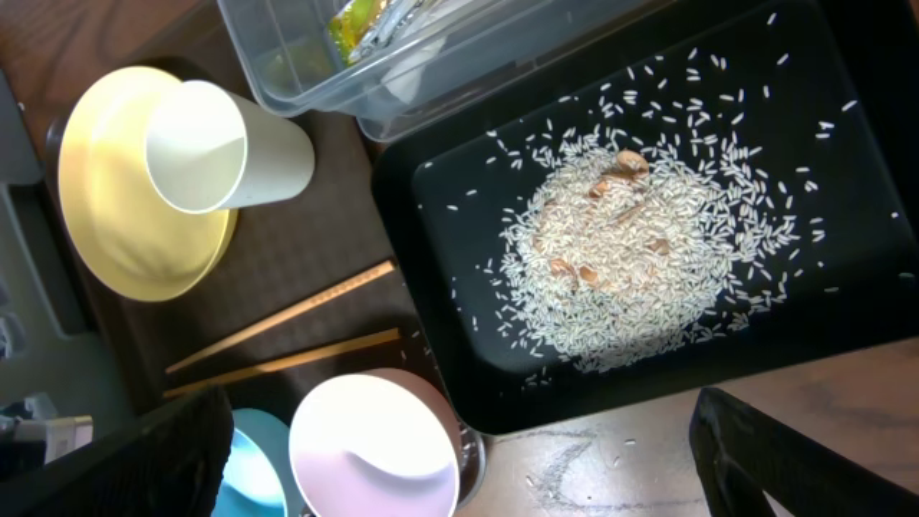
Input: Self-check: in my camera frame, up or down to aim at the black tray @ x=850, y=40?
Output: up
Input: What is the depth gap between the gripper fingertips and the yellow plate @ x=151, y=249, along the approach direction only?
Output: 28.5 cm
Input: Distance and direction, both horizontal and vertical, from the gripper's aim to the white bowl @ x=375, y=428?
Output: left: 5.9 cm, down: 18.4 cm
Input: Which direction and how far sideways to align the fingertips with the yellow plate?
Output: left: 25.9 cm
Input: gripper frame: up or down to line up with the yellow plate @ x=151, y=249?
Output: down
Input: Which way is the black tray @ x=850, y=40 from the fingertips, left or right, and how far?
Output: right: 19.8 cm
